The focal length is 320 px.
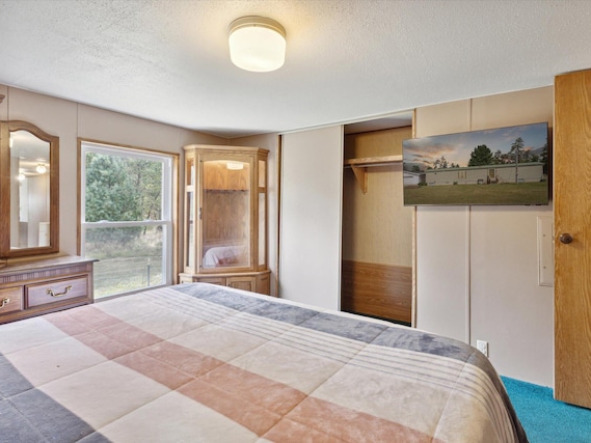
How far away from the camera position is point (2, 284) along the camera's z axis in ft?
6.84

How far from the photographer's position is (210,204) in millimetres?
3670

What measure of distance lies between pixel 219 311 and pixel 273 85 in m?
1.65

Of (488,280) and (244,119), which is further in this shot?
(244,119)

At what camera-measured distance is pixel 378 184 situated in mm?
3756

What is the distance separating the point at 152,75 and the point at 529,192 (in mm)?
2818

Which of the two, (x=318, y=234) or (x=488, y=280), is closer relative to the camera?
(x=488, y=280)

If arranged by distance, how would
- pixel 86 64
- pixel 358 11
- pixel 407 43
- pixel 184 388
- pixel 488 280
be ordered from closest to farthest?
1. pixel 184 388
2. pixel 358 11
3. pixel 407 43
4. pixel 86 64
5. pixel 488 280

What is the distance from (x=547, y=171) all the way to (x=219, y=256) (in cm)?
313

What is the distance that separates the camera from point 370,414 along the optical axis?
0.89 m

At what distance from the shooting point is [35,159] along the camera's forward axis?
8.56 feet

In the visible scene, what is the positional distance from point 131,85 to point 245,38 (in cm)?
133

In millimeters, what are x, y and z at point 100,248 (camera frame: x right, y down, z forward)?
(-1845, 256, 3083)

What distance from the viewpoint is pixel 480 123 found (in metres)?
2.59

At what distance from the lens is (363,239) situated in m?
3.90

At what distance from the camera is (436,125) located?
9.11ft

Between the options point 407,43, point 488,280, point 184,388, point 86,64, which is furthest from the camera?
point 488,280

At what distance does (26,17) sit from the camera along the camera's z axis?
5.18 feet

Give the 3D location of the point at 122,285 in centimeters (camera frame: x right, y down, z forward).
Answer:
(-173, 64, 325)

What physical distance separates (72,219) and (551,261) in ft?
12.7

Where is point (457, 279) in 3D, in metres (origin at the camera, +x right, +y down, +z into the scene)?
(1.38, 0.49, 2.71)

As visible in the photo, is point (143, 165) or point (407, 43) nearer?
point (407, 43)

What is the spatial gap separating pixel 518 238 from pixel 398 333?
166 cm
